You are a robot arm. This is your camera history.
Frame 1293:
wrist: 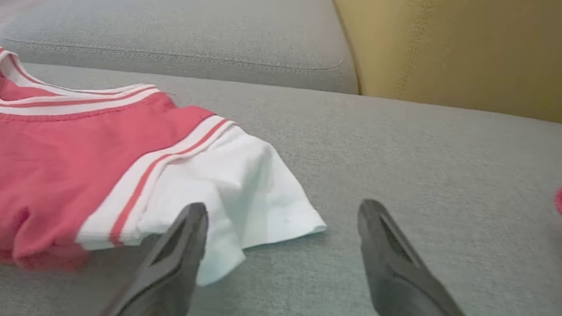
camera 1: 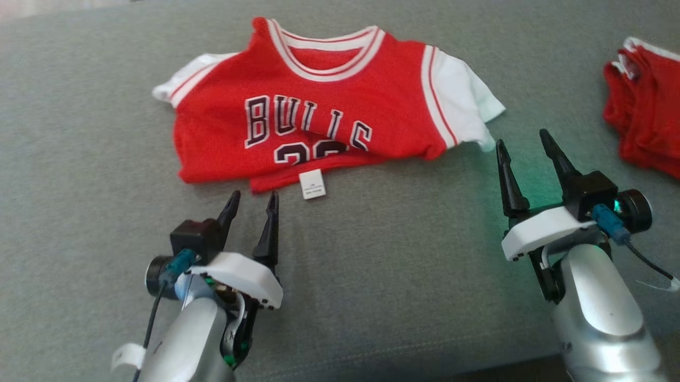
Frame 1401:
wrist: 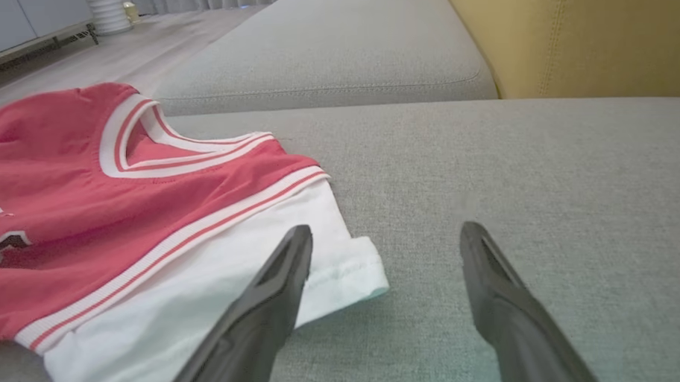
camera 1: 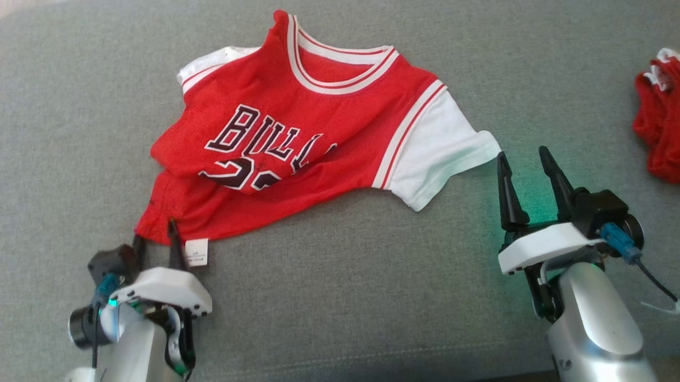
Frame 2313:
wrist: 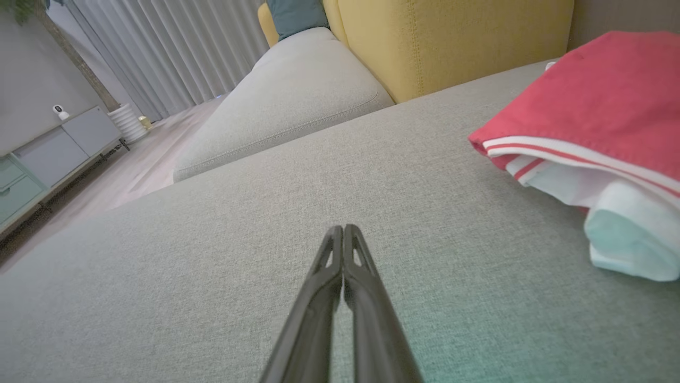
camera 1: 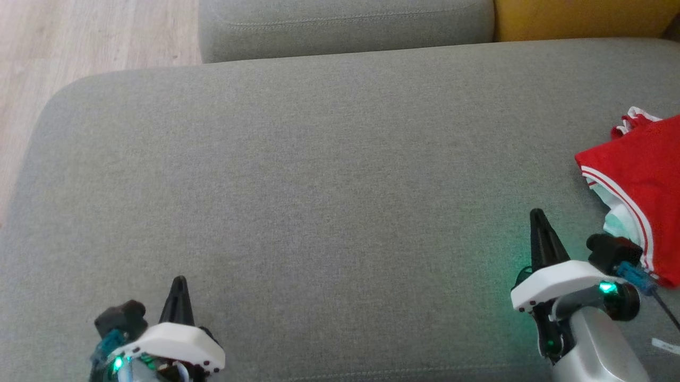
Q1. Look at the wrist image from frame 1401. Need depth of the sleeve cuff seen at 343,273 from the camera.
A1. around 15.1 centimetres

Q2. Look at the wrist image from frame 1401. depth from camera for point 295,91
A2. around 55.6 centimetres

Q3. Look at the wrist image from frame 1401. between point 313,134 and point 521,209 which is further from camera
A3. point 313,134

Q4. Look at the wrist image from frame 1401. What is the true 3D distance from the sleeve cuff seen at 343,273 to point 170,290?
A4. around 7.5 centimetres

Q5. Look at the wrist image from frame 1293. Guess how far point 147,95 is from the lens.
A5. around 28.9 centimetres

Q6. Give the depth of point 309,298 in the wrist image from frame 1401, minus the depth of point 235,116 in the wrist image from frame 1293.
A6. -15.2 centimetres

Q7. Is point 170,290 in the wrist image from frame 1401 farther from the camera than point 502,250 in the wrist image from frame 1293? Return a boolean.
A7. false

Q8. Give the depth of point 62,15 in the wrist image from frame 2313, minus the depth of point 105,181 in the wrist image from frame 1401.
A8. 229.6 centimetres

